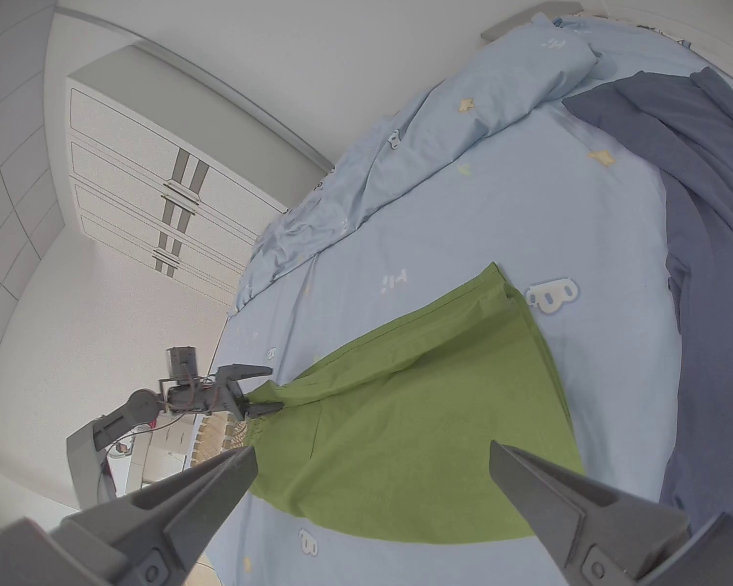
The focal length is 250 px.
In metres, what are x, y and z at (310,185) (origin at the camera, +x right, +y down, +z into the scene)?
(-0.339, -0.660, 1.480)

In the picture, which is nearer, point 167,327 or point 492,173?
point 492,173

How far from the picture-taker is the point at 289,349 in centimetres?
54.5

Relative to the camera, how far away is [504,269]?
0.260m

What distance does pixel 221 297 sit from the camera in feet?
7.384

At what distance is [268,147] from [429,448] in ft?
5.394

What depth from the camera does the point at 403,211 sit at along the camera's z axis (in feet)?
1.567

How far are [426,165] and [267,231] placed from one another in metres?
0.988

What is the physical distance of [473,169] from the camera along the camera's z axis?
0.385m

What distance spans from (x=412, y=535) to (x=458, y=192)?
0.448 m

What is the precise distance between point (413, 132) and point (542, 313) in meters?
0.472

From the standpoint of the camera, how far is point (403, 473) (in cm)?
18.3

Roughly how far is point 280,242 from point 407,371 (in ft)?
2.419

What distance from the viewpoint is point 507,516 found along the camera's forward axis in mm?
118

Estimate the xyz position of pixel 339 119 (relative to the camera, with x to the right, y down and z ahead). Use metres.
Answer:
(-0.158, -1.024, 1.338)

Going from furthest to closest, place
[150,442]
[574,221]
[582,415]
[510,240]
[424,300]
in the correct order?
[150,442], [424,300], [510,240], [574,221], [582,415]

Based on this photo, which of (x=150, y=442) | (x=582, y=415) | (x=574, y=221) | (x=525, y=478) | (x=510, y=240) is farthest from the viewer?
(x=150, y=442)

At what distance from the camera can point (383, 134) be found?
1.908 ft

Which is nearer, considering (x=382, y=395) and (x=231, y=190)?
(x=382, y=395)

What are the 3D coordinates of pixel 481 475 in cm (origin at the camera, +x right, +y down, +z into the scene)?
(8.5, 13.0, 14.4)

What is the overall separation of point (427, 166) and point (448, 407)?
44.5cm

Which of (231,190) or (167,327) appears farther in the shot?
(167,327)

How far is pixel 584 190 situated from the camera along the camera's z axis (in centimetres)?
22.2
